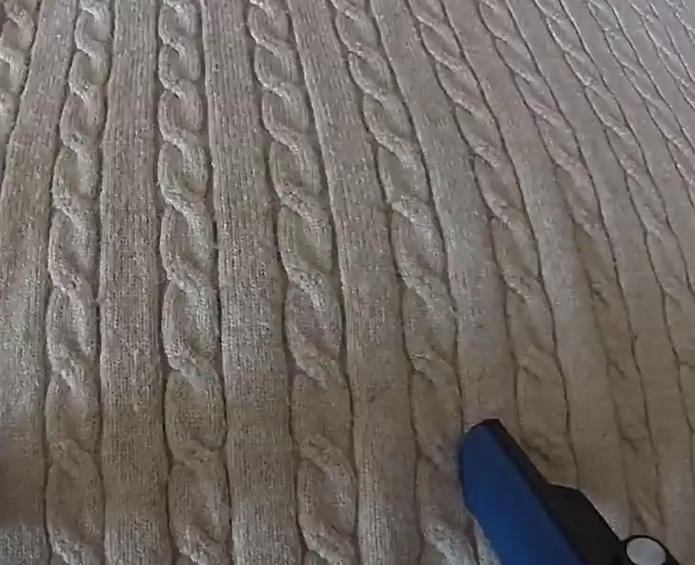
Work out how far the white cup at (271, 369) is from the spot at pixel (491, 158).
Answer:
not found
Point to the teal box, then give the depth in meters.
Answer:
not in the image
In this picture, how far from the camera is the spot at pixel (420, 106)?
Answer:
approx. 0.158 meters
